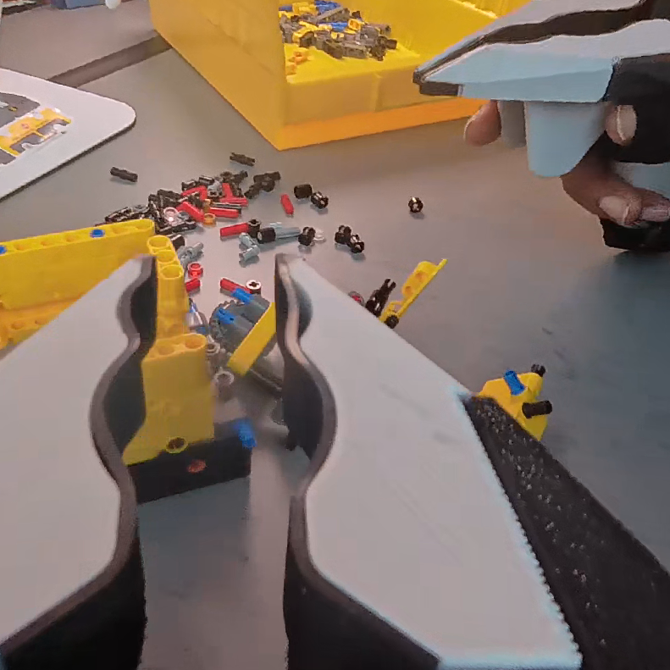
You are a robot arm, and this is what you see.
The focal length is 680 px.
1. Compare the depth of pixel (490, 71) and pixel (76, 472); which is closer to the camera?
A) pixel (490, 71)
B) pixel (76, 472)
B
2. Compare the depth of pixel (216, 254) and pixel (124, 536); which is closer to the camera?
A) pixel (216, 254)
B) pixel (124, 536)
B
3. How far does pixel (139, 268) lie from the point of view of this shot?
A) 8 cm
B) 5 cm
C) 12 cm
C
